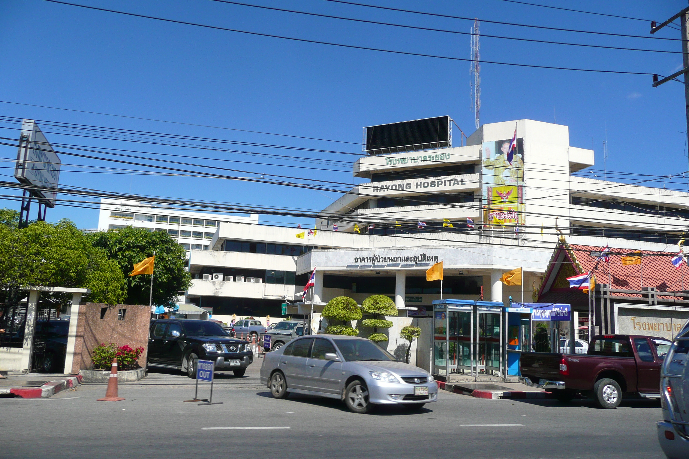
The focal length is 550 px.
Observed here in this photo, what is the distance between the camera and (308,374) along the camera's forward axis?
11.8m

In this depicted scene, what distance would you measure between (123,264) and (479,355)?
78.3 feet

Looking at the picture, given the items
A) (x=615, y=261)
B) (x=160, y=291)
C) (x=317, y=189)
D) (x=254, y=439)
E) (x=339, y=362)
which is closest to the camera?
(x=254, y=439)

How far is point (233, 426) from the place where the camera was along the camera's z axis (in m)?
8.91

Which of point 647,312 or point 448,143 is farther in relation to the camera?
point 448,143

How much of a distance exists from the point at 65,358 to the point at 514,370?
14313mm

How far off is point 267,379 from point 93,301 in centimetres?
964

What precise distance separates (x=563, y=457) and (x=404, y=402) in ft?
12.3

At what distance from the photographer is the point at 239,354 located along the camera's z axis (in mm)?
17531

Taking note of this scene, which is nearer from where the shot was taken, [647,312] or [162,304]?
[647,312]

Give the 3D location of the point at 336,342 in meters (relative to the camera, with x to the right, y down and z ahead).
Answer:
(-0.17, 2.45, 11.91)

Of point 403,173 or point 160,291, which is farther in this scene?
point 403,173

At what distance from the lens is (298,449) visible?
7.32 meters

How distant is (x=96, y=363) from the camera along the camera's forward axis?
15.7 meters

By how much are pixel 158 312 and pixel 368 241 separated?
19779 millimetres

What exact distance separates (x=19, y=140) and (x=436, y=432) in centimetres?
1402

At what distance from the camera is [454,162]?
51469 millimetres

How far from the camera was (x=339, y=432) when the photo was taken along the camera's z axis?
8.66 meters

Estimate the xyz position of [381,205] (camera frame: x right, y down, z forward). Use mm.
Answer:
(3711, -2427, 55906)

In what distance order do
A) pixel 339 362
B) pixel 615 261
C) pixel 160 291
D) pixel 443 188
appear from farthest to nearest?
pixel 443 188, pixel 160 291, pixel 615 261, pixel 339 362

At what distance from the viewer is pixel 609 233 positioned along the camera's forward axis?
52.7m

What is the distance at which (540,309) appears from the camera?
18.8 metres

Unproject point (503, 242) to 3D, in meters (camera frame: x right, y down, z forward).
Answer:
(12.98, 1.02, 44.84)
